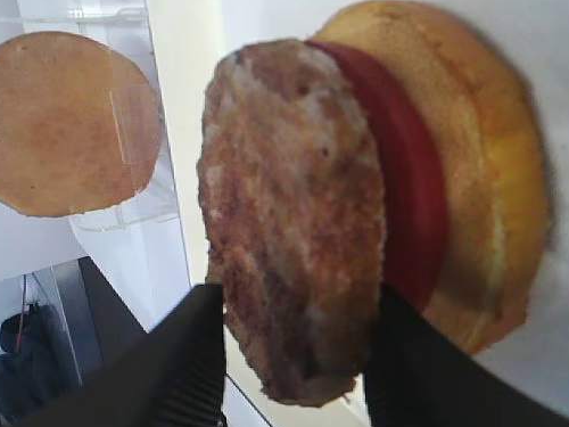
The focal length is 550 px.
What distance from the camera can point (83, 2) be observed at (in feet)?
1.277

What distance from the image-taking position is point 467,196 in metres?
0.111

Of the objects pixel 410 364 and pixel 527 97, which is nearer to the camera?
pixel 410 364

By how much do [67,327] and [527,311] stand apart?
84.4 centimetres

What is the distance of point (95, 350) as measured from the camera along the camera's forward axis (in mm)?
898

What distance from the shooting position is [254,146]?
121mm

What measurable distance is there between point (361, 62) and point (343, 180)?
36mm

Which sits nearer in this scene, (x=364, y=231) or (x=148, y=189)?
(x=364, y=231)

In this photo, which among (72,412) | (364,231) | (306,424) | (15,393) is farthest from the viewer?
(15,393)

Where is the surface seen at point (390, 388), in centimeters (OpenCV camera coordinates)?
(1.8, 3.0, 9.6)

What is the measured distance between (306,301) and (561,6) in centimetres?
7.3

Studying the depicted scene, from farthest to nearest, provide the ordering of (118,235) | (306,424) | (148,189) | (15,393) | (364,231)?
(15,393) → (118,235) → (148,189) → (306,424) → (364,231)

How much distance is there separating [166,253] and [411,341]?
0.996 ft

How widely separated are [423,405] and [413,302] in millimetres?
53

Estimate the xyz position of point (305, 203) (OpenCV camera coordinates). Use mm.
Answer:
(4, -2, 103)

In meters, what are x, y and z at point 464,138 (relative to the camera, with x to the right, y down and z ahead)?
(0.035, -0.015, 0.108)

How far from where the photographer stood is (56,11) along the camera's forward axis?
0.491 meters

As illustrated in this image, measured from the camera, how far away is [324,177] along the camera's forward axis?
0.327ft

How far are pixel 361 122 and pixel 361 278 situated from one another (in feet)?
0.094

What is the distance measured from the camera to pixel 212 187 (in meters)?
0.145

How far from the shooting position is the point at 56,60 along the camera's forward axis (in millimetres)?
272

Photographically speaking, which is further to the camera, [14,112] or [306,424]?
[14,112]

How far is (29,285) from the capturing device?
4.137ft
